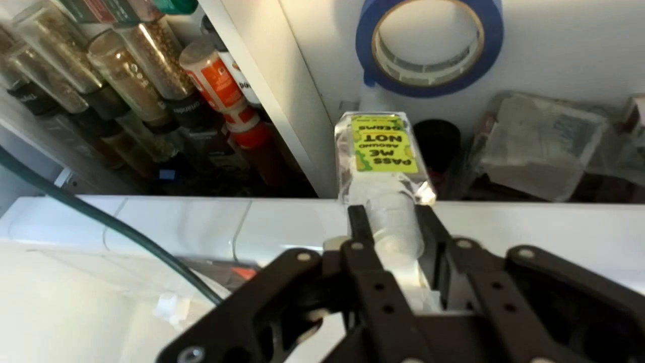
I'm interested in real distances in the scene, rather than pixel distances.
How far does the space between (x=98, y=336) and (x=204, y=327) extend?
0.62 metres

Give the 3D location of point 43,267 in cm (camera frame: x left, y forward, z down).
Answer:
(38.3, 50.3, 11.4)

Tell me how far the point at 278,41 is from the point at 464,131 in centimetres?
20.5

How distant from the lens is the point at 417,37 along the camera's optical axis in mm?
300

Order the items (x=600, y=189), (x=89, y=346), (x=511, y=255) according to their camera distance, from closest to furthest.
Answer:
(x=511, y=255) < (x=600, y=189) < (x=89, y=346)

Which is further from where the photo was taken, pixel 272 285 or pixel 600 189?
pixel 600 189

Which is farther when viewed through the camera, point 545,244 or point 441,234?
point 545,244

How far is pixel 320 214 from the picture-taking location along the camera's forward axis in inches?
12.25

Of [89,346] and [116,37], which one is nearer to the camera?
[116,37]

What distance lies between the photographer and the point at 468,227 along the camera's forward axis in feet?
0.89

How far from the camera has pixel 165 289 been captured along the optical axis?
20.08 inches

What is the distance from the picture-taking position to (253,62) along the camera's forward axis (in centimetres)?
26.9

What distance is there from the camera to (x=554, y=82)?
1.013ft

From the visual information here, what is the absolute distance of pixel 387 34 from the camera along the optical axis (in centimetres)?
30.4

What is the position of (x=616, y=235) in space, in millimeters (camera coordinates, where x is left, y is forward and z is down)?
(-187, 238, 33)

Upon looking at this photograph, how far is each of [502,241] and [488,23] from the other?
0.494ft

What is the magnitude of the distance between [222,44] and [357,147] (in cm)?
17.6

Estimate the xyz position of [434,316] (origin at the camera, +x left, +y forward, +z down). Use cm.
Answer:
(-2.8, 9.5, 3.4)

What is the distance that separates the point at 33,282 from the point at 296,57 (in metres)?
0.47

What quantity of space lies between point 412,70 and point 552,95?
0.12 meters

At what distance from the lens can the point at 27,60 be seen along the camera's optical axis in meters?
0.39

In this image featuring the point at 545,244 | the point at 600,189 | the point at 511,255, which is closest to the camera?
the point at 511,255

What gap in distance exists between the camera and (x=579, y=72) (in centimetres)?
29.6
